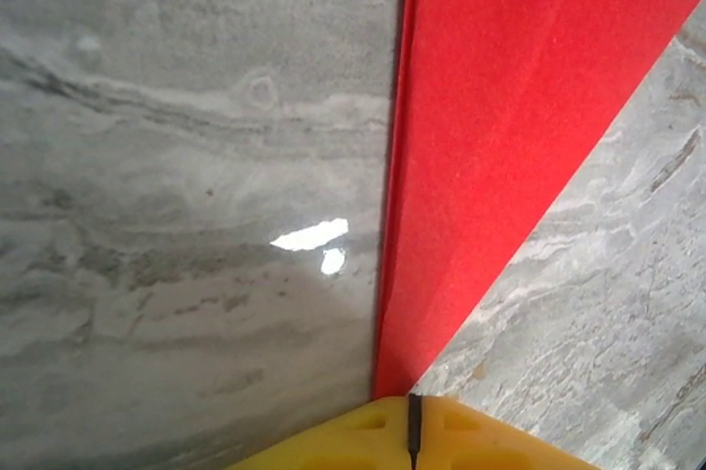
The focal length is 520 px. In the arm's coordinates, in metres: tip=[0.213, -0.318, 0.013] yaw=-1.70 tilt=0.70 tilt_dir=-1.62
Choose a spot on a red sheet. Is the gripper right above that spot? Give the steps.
Red sheet: pixel (539, 20)
Spot straight below the gripper: (403, 420)
Error right in the picture ≈ 0.026 m
Error up in the picture ≈ 0.068 m
Picture right, in the arm's axes = (cos(yaw), sin(yaw)) = (cos(-1.70), sin(-1.70)) = (-0.129, -0.992)
Picture up, in the arm's axes = (-sin(yaw), cos(yaw)) = (0.992, -0.129)
Move = error right × picture right + error up × picture up = 0.026 × (-0.129, -0.992) + 0.068 × (0.992, -0.129) = (0.064, -0.035) m
Target = tip + move = (0.213, -0.318) + (0.064, -0.035) = (0.277, -0.353) m
Distance to move = √(0.064² + (-0.035)²) = 0.073 m
Lined up (within 0.02 m)? 0.073 ≥ 0.02, so no
